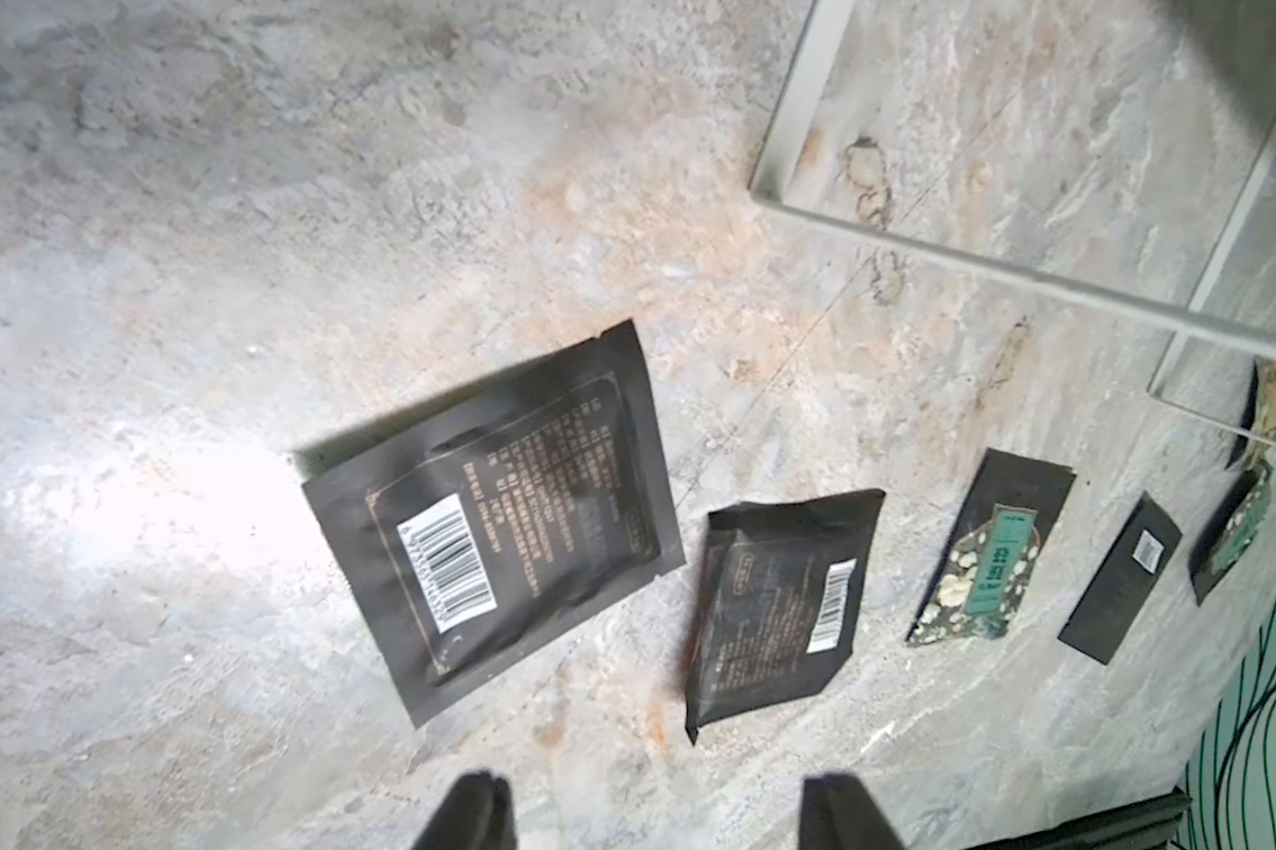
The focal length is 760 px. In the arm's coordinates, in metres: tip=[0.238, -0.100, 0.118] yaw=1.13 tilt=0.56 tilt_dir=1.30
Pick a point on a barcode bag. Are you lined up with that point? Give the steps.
Barcode bag: pixel (495, 524)
Going straight down, the gripper lands at: (418, 456)
Offset right in the picture ≈ 0.017 m
Offset up in the picture ≈ -0.024 m
Picture right, in the arm's axes = (cos(yaw), sin(yaw)) = (cos(1.13), sin(1.13)) = (0.427, 0.904)
Picture up, in the arm's axes = (-sin(yaw), cos(yaw)) = (-0.904, 0.427)
Move = offset right · picture right + offset up · picture up = 0.017 · (0.427, 0.904) + (-0.024) · (-0.904, 0.427) = (0.029, 0.005) m
New position = tip + move = (0.238, -0.100) + (0.029, 0.005) = (0.267, -0.095) m
Distance to move = √(0.029² + 0.005²) = 0.029 m
Lined up (within 0.02 m)? 0.029 ≥ 0.02, so no
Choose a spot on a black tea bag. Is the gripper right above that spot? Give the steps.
Black tea bag: pixel (1020, 491)
Going straight down, the gripper lands at: (418, 456)
Offset right in the picture ≈ 0.256 m
Offset up in the picture ≈ -0.085 m
Picture right, in the arm's axes = (cos(yaw), sin(yaw)) = (cos(1.13), sin(1.13)) = (0.427, 0.904)
Picture up, in the arm's axes = (-sin(yaw), cos(yaw)) = (-0.904, 0.427)
Move = offset right · picture right + offset up · picture up = 0.256 · (0.427, 0.904) + (-0.085) · (-0.904, 0.427) = (0.186, 0.195) m
New position = tip + move = (0.238, -0.100) + (0.186, 0.195) = (0.424, 0.095) m
Distance to move = √(0.186² + 0.195²) = 0.269 m
Lined up (within 0.02 m)? 0.269 ≥ 0.02, so no
